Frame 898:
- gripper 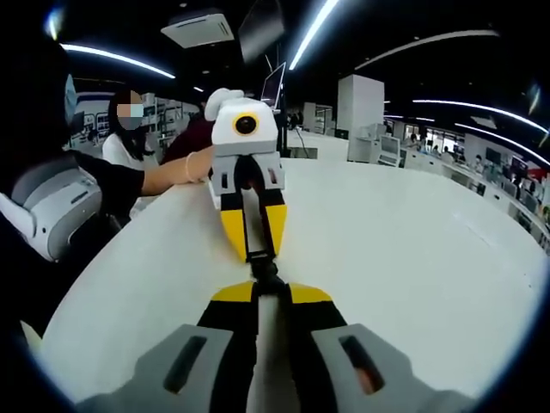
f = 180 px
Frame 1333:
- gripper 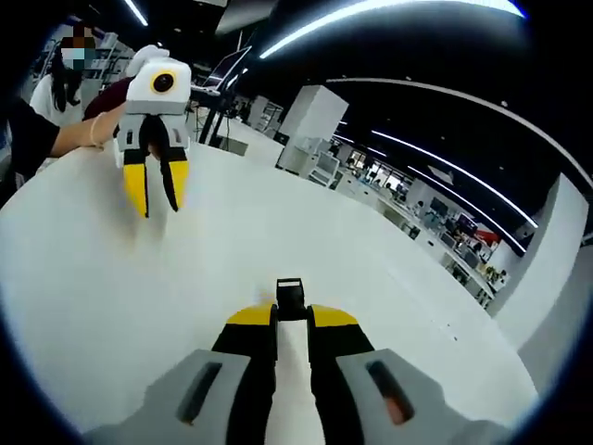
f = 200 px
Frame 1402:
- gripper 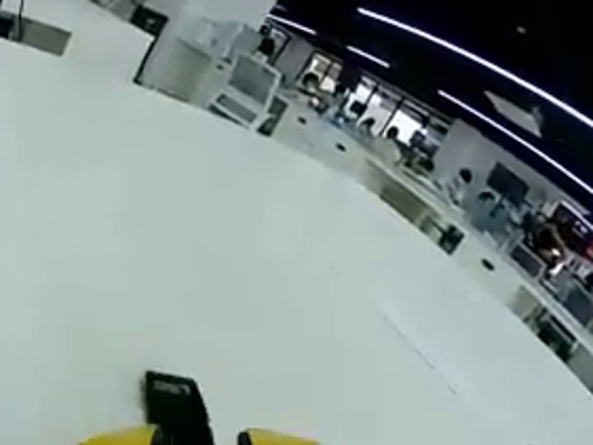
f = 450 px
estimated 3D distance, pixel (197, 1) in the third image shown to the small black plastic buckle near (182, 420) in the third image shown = 493.5 cm
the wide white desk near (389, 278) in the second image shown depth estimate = 30.1 cm
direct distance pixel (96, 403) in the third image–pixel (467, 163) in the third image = 556.5 cm
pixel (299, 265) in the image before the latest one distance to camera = 22.0 cm
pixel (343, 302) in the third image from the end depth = 11.3 cm
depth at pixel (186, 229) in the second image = 17.8 cm
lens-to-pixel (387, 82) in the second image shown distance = 247.5 cm
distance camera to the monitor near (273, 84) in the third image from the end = 75.5 cm
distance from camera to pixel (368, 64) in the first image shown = 288.3 cm
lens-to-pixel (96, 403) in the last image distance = 12.2 cm
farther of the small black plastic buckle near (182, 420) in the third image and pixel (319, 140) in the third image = pixel (319, 140) in the third image
